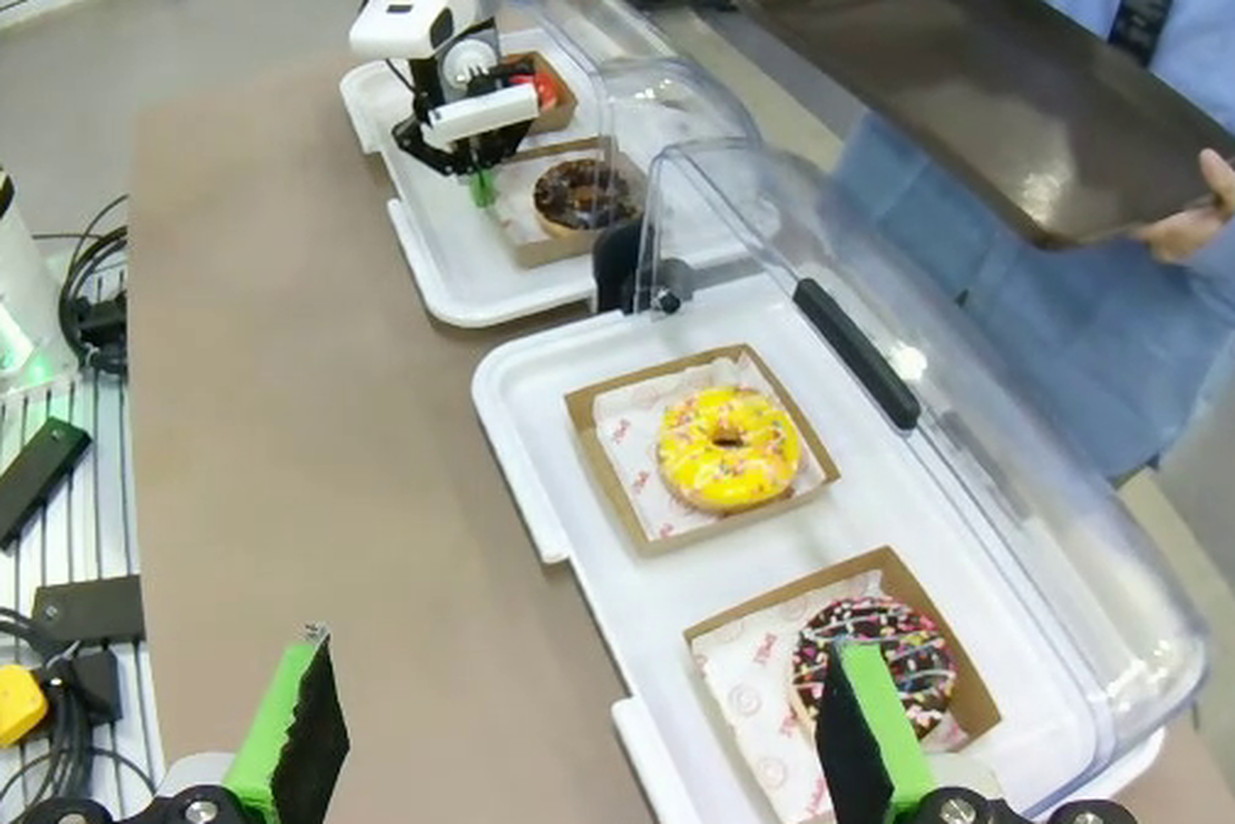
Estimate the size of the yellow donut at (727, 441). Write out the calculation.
Actual size ≈ 9.0 cm
Edges: (659, 449), (798, 449)
Size in pixels = 798 - 659 = 139 px
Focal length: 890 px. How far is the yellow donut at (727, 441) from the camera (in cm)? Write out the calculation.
Distance from the camera = focal length × actual size / size in pixels = 890 × 9.0 / 139 = 57.6 cm
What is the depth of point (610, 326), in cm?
63.9
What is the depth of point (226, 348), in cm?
68.8
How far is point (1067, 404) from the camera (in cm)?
57.9
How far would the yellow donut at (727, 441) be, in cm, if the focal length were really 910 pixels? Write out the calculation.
Distance from the camera = focal length × actual size / size in pixels = 910 × 9.0 / 139 = 58.9 cm
